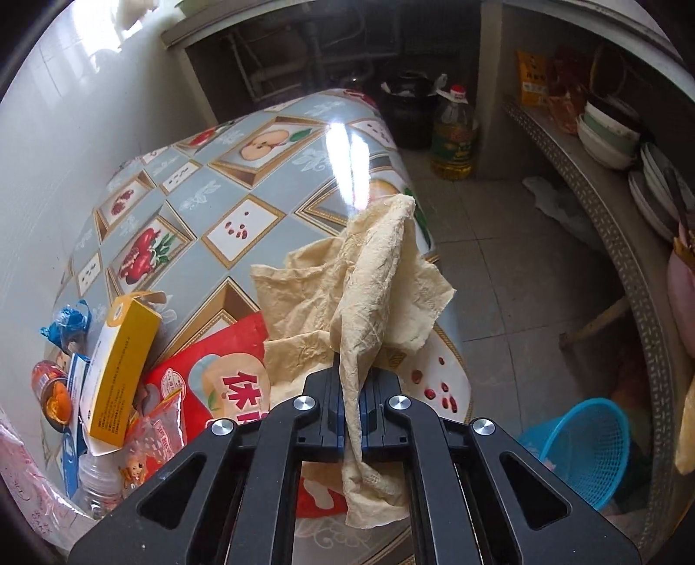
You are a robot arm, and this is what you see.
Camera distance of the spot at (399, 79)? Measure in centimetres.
Somewhere near 75.6 centimetres.
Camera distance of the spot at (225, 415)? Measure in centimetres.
Somewhere near 13.7 centimetres.
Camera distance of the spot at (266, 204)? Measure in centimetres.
Somewhere near 22.9 centimetres.
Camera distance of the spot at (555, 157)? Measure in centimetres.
Somewhere near 42.3 centimetres.
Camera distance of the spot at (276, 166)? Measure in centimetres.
Somewhere near 25.8 centimetres.
